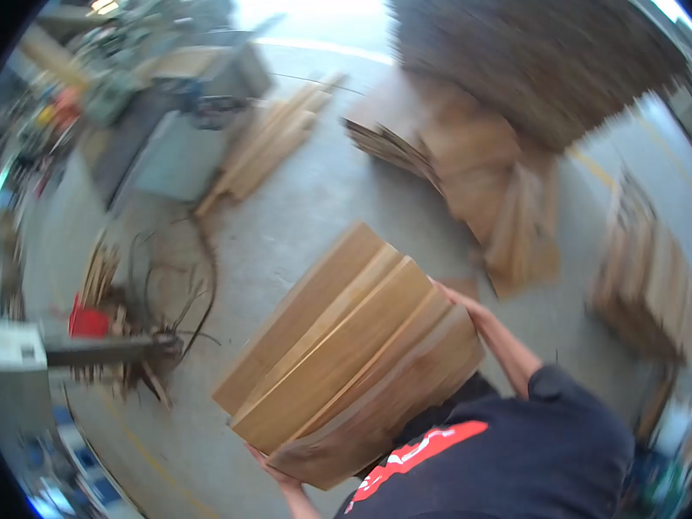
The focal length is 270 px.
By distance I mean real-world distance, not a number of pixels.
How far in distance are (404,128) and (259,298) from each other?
1176mm

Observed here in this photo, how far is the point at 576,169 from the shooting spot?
3.067ft

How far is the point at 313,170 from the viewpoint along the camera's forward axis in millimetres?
1532

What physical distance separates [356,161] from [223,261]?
3.306ft

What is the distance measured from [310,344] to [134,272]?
6.463 feet

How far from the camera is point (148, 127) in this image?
2.387ft

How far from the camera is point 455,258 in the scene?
1.430m

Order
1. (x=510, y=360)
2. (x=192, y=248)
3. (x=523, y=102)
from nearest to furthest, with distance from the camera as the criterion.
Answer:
(x=510, y=360) → (x=523, y=102) → (x=192, y=248)

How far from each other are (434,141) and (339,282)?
0.923 m

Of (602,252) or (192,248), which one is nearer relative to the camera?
(602,252)

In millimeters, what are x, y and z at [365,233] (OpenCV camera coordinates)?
(37, -49, 511)

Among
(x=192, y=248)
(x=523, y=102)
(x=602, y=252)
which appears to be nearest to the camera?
(x=523, y=102)

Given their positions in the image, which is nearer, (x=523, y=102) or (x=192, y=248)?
(x=523, y=102)

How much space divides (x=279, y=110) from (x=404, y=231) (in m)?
1.158

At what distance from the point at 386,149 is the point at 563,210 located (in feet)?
3.243

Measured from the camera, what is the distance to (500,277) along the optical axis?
115.4 centimetres

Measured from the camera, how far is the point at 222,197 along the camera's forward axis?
1.591 m

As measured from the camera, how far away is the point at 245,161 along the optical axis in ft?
5.091

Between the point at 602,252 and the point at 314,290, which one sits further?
the point at 602,252

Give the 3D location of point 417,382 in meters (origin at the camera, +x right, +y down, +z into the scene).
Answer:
(0.135, 0.237, 0.458)

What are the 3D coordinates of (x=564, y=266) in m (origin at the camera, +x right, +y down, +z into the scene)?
(1.195, 0.031, 1.095)

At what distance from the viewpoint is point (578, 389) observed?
0.186m

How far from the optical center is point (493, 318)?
0.445m
